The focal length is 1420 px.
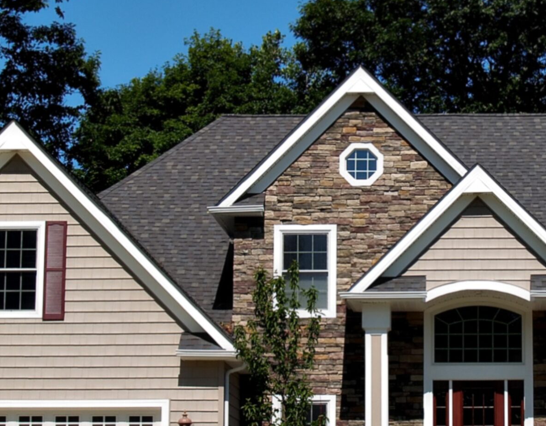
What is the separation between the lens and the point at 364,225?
24.9 metres

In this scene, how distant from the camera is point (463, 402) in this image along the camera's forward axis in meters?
23.9

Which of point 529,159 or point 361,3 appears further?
point 361,3

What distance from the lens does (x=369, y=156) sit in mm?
25035

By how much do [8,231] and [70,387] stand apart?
2744mm

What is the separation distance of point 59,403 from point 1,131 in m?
4.68

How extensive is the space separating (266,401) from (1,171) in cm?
876

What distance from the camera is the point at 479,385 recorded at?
23930 millimetres

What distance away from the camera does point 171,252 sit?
2690 centimetres

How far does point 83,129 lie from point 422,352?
21010 millimetres

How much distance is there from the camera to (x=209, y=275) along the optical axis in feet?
86.6

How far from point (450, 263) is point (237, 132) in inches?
324

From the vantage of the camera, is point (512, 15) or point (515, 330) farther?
point (512, 15)

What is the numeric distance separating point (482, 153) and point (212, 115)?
1984 centimetres

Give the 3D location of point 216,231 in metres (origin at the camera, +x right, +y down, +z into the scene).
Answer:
(-1.08, 0.34, 27.33)

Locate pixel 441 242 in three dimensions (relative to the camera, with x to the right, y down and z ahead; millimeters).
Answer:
(2784, 485, 23374)

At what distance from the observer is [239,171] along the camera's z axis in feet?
94.6

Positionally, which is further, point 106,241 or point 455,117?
point 455,117

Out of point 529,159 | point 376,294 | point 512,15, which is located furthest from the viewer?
point 512,15

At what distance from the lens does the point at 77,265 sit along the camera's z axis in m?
23.3

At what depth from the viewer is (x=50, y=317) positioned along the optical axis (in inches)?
918

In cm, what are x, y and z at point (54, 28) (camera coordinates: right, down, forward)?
(-624, -528, 4115)

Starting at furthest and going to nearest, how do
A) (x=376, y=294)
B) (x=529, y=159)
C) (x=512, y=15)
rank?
1. (x=512, y=15)
2. (x=529, y=159)
3. (x=376, y=294)
